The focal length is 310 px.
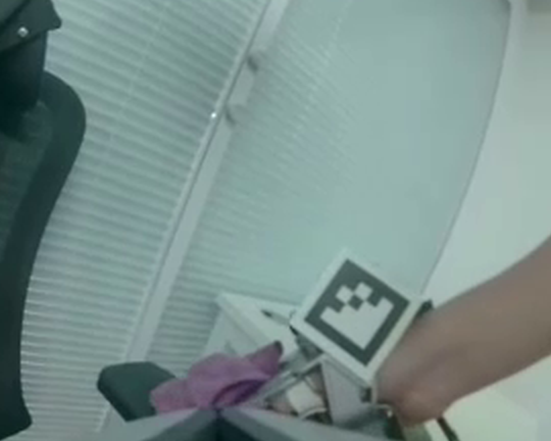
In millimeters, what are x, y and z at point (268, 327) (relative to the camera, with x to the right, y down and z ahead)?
(-9, 194, 544)

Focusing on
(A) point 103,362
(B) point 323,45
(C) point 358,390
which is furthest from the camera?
(B) point 323,45

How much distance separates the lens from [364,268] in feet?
0.666

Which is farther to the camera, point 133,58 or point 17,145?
point 133,58

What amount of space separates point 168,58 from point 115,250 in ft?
1.127

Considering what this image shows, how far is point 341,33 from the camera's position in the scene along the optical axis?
67.7 cm

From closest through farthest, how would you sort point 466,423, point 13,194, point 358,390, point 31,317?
point 358,390 → point 13,194 → point 31,317 → point 466,423

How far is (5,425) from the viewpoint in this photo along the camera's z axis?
0.882 feet

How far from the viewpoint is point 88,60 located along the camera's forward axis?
15.57 inches

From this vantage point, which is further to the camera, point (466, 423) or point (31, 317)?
point (466, 423)

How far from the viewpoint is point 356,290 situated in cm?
19.8

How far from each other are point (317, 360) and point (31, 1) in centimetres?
41.9

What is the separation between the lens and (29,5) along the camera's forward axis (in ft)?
0.728

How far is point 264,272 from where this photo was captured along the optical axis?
0.702 meters

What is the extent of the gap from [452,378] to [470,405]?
3.892ft

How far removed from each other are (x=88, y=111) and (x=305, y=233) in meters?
0.529

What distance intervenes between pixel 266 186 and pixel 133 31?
1.243ft

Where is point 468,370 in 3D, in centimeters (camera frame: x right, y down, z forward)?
(13.2, 9.4, 18.2)

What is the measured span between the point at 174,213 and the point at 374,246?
2.071ft

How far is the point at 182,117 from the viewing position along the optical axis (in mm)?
512

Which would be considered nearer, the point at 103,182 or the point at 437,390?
the point at 437,390

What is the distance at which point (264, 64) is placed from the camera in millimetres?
579

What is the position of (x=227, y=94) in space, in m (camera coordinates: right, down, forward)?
(-0.080, -0.228, 0.542)
